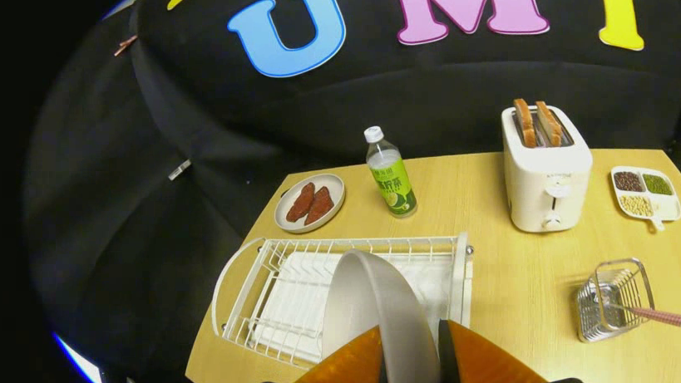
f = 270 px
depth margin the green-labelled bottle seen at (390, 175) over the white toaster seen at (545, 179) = 0.175 m
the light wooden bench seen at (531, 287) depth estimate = 0.299 m
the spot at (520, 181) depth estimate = 0.319 m
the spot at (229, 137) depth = 0.867 m
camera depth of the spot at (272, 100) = 0.719 m
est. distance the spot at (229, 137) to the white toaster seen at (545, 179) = 0.899 m
